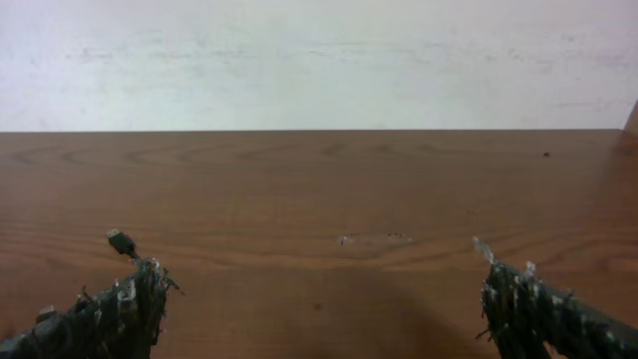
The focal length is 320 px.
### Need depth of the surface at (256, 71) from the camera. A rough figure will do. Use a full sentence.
From the viewpoint of this photo, the surface at (256, 71) is 57 cm away.

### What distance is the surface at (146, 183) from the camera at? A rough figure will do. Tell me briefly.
The depth of the surface at (146, 183) is 47 cm.

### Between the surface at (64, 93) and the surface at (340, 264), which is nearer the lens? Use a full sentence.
From the camera's viewpoint, the closer of the surface at (340, 264) and the surface at (64, 93) is the surface at (340, 264).

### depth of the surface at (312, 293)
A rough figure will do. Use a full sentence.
Seen from the camera, the surface at (312, 293) lies at a depth of 30 cm.

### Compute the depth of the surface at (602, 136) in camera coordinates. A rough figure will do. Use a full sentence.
From where the picture was taken, the surface at (602, 136) is about 59 cm away.

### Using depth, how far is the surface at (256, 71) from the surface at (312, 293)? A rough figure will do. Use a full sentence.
The segment joining the surface at (256, 71) and the surface at (312, 293) has a length of 41 cm.

